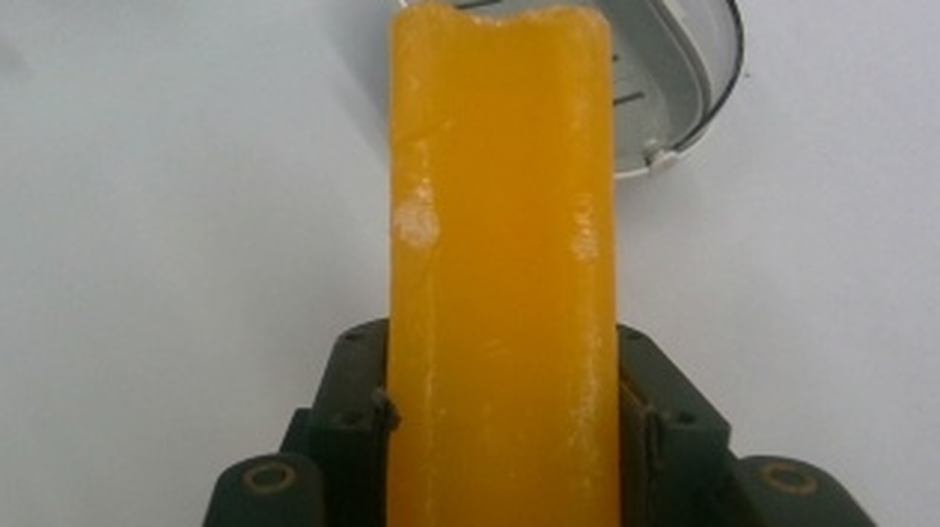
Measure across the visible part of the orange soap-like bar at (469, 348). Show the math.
Physical size ≈ 2.9 cm
Edge pixels: (391, 348), (614, 348)
Size in the image = 614 − 391 = 223 px
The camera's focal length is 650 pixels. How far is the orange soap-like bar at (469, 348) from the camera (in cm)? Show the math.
Distance from the camera = focal length × physical size ÷ size in the image = 650 × 2.9 ÷ 223 = 8.5 cm
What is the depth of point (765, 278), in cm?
23.3
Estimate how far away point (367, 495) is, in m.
0.078
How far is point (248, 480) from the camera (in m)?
0.072
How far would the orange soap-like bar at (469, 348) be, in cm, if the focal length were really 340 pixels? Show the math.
Distance from the camera = focal length × physical size ÷ size in the image = 340 × 2.9 ÷ 223 = 4.4 cm
